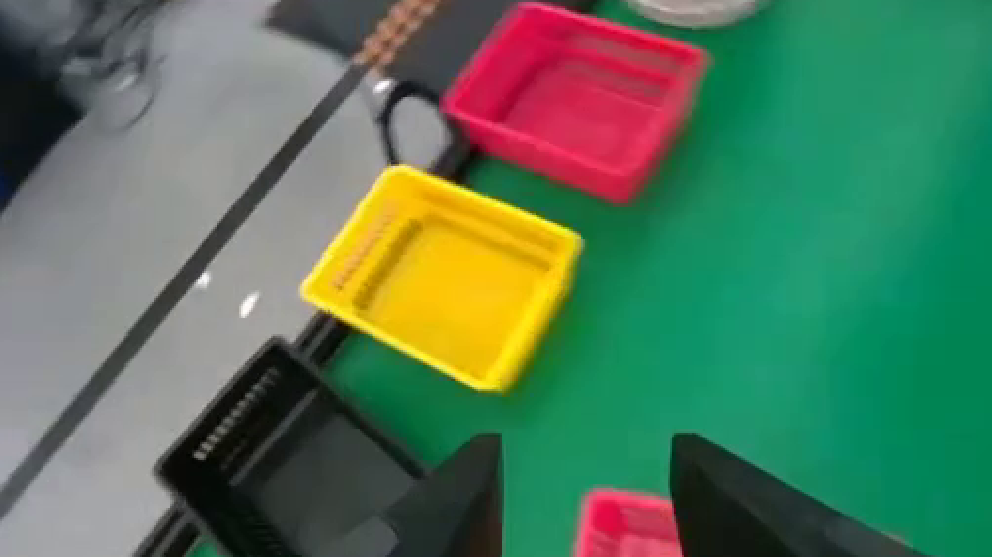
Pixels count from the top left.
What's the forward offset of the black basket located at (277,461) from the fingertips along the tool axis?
Roughly 0.276 m ahead of the tips.
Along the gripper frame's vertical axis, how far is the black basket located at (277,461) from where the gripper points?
It's 0.160 m down in the gripper's frame.
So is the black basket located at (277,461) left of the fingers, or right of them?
Should be left.
